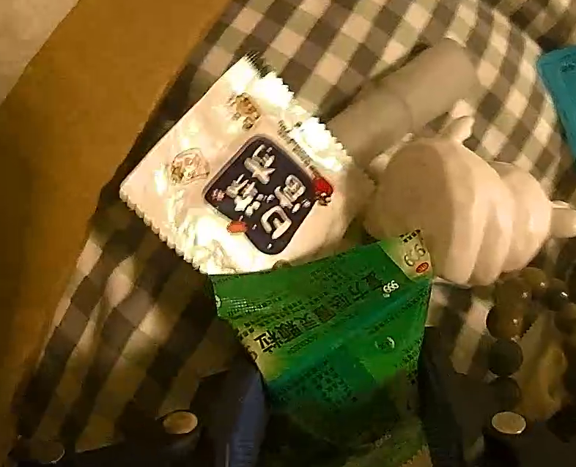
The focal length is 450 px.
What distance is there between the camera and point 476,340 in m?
0.144

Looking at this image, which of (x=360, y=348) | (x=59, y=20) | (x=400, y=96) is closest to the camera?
(x=59, y=20)

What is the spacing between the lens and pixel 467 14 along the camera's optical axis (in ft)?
0.530

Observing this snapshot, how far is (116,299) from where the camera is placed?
0.416 feet

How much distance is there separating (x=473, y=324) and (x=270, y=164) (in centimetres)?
8.7

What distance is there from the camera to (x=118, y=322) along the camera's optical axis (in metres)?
0.126

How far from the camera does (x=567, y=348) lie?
0.131m

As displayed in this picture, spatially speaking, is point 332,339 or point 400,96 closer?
point 332,339

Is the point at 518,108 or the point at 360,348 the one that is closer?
the point at 360,348

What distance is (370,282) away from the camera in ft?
0.346

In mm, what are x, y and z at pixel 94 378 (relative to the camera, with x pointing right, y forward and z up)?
(-60, 125, -44)

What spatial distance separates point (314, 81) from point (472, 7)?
0.268 ft

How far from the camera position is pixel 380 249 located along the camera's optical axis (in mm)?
110

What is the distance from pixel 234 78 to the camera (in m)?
0.126

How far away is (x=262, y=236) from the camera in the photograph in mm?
125

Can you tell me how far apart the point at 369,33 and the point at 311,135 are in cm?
5.3

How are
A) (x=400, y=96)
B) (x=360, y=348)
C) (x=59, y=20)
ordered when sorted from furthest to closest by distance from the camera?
(x=400, y=96) > (x=360, y=348) > (x=59, y=20)

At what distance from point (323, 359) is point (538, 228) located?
0.082 metres

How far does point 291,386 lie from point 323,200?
0.189 ft

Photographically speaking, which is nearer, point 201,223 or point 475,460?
point 475,460

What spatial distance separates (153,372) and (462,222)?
3.89 inches

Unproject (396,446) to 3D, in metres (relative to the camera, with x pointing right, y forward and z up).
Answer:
(0.026, 0.105, -0.055)

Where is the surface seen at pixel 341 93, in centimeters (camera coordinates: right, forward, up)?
(1.8, 15.1, 4.8)
